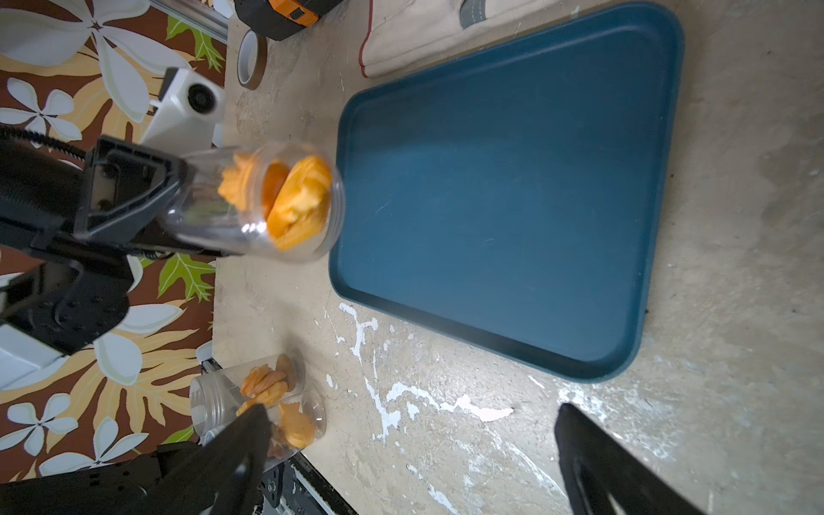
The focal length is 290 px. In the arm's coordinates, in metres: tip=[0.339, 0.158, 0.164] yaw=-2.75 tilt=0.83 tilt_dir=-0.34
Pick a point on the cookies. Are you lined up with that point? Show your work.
Cookies: at (298, 200)
Where the gripper would land if lowered straight down: (542, 341)
Offset right in the picture ≈ -0.080 m
Offset up in the picture ≈ 0.081 m
Picture right, in the arm's axes = (cos(yaw), sin(yaw)) = (cos(-2.75), sin(-2.75)) = (-0.924, -0.382)
Picture up, in the arm's axes = (-sin(yaw), cos(yaw)) = (0.382, -0.924)
Move = offset right · picture right + offset up · picture up = -0.080 · (-0.924, -0.382) + 0.081 · (0.382, -0.924) = (0.105, -0.044) m
Target = tip + move = (0.339, 0.158) + (0.105, -0.044) = (0.444, 0.114) m
Length of the move = √(0.105² + (-0.044)²) = 0.114 m
Lined up (within 0.02 m)? 0.114 ≥ 0.02, so no
